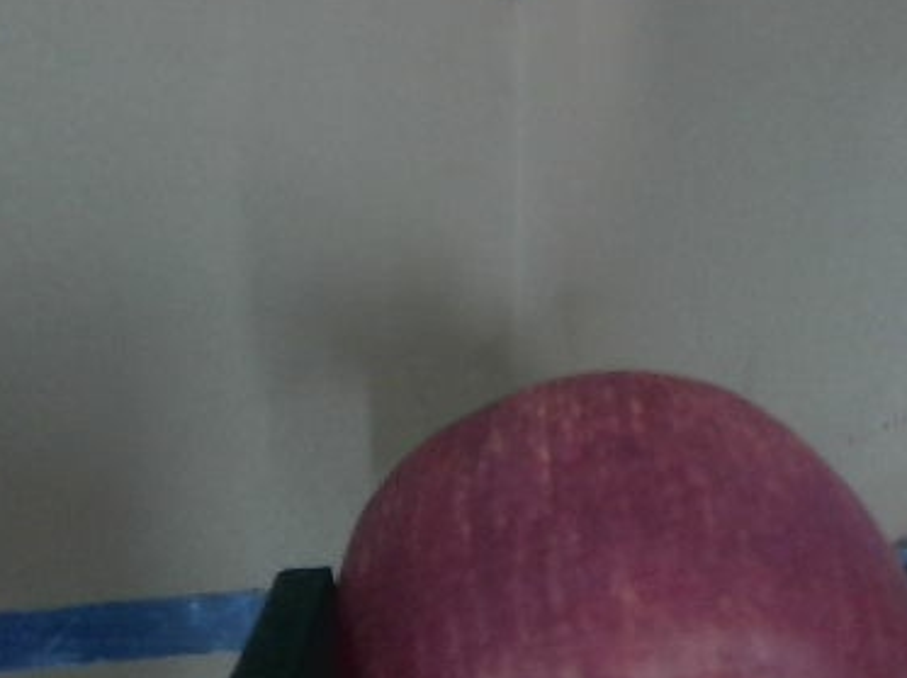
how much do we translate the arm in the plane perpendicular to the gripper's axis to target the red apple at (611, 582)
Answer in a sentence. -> For the TCP to aim directly at the red apple at (611, 582), the required in-plane correction is 0.1 inches left and 0.9 inches up.
